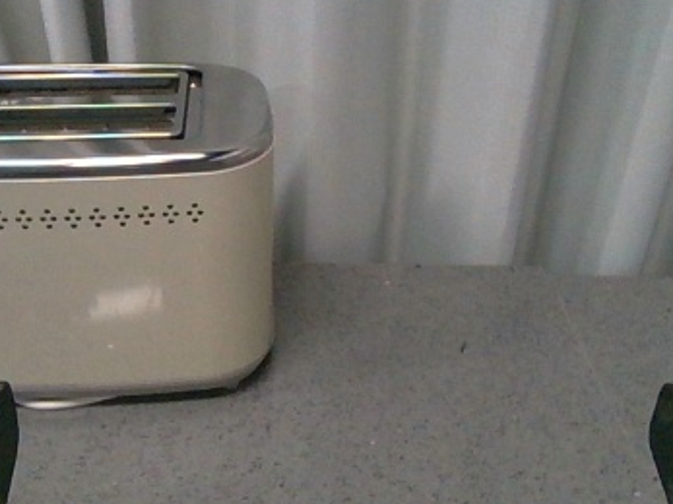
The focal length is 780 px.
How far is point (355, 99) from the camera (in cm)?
61.0
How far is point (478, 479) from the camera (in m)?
0.45
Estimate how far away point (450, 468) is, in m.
0.46
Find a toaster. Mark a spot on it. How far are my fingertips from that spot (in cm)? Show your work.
Where the fingertips would meet: at (316, 403), depth ≈ 10.0 cm
Toaster: at (63, 221), depth ≈ 42.1 cm
Forward = object depth - fingertip depth = 42.1 - 10.0 = 32.1 cm
Right of the fingertips ≈ -11.3 cm
Down from the fingertips ≈ -2.7 cm
Distance = √(forward² + right² + down²) = √(32.1² + (-11.3)² + (-2.7)²) = 34.1 cm
